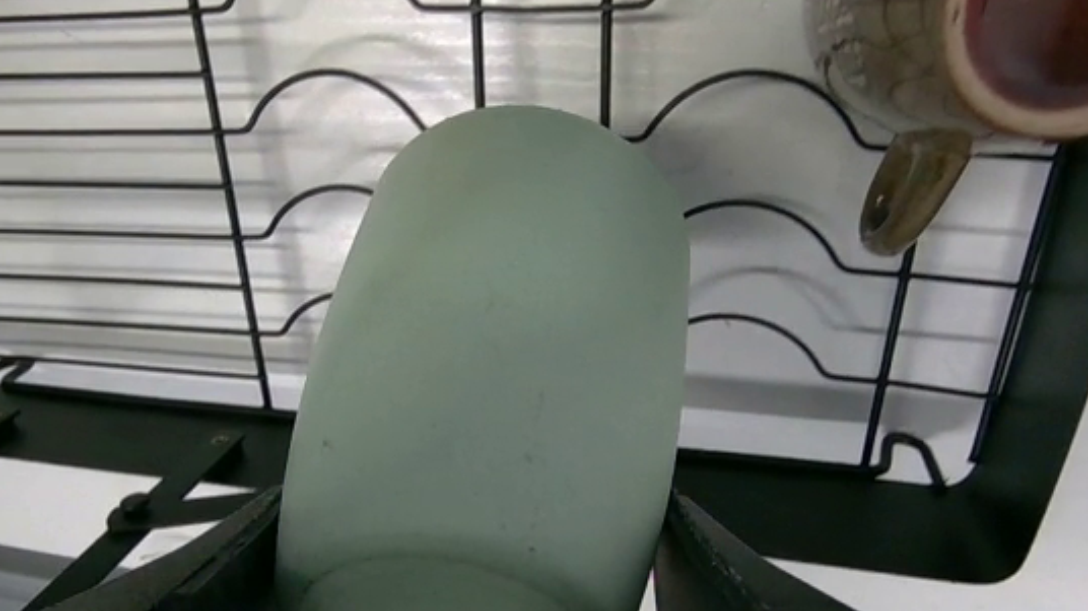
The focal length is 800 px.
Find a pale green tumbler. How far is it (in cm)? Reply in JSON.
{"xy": [484, 457], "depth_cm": 10.6}
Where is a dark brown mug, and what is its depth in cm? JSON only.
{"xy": [961, 31], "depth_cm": 12.7}
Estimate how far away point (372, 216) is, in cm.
14.7
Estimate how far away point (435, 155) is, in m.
0.152
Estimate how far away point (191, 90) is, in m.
0.271
